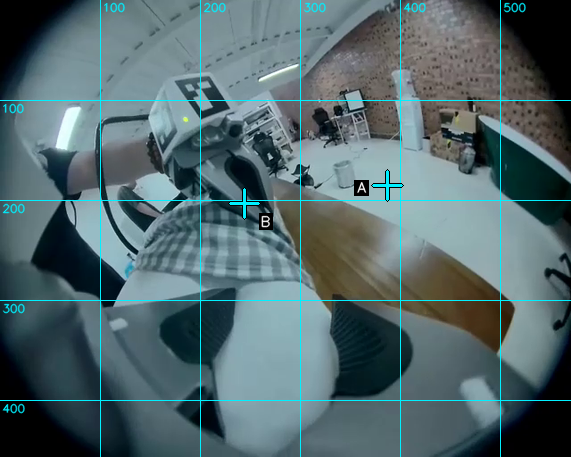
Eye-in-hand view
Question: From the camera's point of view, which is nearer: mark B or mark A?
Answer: mark B

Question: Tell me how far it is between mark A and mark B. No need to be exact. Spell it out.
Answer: one hundred seventy-five centimetres

